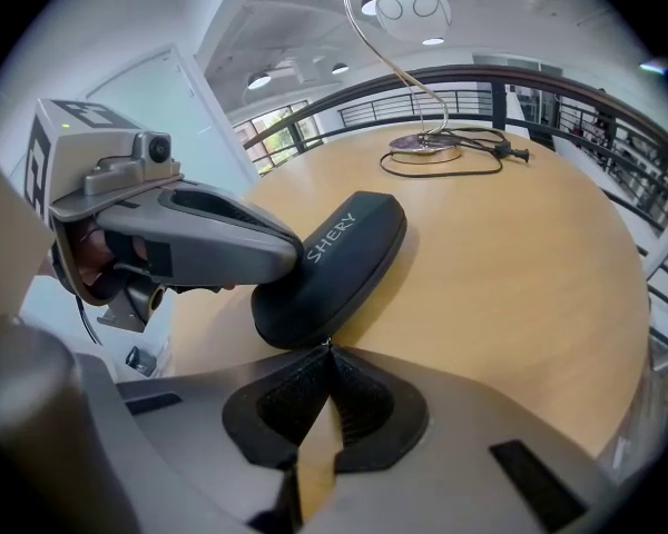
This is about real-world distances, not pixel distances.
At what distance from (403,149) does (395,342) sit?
330mm

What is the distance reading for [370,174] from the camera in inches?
11.39

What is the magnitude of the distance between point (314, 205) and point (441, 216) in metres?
0.195

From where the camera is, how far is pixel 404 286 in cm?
13.3

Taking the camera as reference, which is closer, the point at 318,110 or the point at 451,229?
the point at 451,229

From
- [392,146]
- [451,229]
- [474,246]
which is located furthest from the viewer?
[392,146]

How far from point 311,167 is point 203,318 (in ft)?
1.522

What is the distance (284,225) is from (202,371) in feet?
0.597

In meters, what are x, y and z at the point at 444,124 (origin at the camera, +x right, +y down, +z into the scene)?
(0.235, -0.298, 0.250)

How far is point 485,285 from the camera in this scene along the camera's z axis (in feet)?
0.350

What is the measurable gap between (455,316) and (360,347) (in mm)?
72

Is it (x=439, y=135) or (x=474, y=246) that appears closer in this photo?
(x=474, y=246)

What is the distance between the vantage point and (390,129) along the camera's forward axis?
0.525 meters

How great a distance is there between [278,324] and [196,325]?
183 millimetres

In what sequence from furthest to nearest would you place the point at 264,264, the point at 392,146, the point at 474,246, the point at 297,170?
the point at 297,170
the point at 392,146
the point at 474,246
the point at 264,264

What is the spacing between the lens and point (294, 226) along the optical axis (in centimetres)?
25.1

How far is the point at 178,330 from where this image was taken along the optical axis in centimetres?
19.1

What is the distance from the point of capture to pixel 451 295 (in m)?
0.114

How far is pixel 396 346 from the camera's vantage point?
0.350ft

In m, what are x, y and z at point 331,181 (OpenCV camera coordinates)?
(-0.005, -0.174, 0.322)

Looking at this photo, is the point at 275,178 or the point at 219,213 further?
the point at 275,178

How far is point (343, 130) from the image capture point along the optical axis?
91.0 centimetres

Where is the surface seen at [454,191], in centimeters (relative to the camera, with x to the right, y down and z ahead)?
(16.0, -9.8, 18.4)
